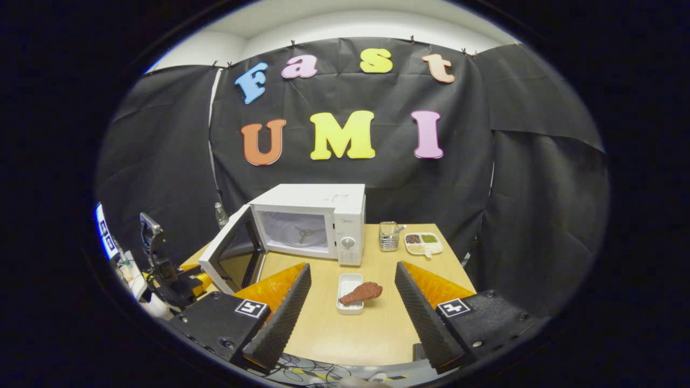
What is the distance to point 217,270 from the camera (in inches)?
11.27

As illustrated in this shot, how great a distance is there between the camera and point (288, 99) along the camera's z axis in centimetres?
82.4

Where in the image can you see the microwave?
(316, 221)

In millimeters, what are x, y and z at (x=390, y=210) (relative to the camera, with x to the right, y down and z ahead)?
(249, 81, 984)

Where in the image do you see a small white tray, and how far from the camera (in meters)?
(347,283), 0.468 meters

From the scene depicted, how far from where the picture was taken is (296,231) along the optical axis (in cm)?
71.7

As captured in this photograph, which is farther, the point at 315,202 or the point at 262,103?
the point at 262,103

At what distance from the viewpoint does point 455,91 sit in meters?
0.70

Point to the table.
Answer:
(372,328)

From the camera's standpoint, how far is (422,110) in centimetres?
79.3

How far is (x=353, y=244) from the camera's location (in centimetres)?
52.3

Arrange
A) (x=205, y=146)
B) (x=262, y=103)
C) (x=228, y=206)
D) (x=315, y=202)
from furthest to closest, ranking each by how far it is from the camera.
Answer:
(x=228, y=206), (x=262, y=103), (x=205, y=146), (x=315, y=202)

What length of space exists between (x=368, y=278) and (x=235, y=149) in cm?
111.6

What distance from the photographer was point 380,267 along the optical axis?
558 mm

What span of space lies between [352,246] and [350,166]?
0.56 meters

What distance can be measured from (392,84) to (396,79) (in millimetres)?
57

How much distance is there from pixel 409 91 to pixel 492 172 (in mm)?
768

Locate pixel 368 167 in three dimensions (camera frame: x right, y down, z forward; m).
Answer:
(0.117, -0.188, 0.930)

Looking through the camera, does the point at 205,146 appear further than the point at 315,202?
Yes

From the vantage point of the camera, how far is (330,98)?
84.2 cm

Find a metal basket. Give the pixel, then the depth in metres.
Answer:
(388, 236), 0.647 metres
